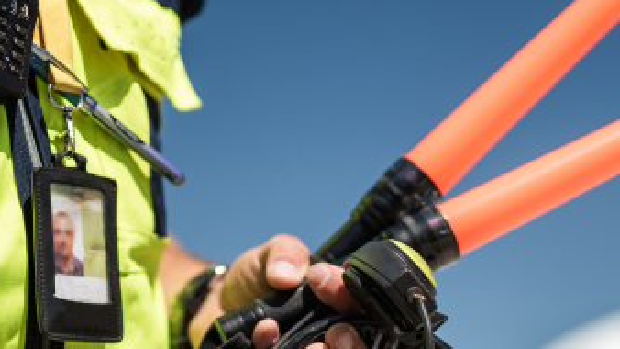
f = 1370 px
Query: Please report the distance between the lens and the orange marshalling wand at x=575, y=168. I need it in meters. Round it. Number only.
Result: 0.98
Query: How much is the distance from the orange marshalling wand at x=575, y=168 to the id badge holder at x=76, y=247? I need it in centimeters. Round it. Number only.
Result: 35
